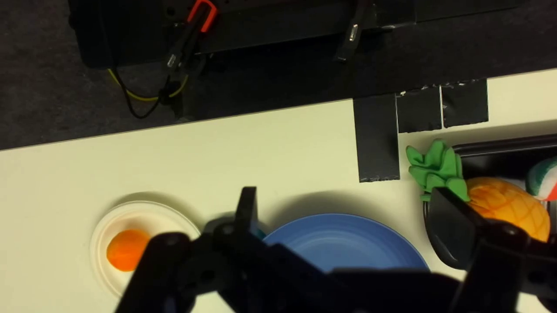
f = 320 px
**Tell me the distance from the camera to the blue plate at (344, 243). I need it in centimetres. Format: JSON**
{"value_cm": 42.0}

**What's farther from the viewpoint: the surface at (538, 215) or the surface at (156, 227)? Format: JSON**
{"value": "surface at (156, 227)"}

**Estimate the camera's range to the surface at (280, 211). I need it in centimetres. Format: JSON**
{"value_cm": 42.6}

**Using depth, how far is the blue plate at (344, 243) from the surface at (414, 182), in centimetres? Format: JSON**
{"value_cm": 11.8}

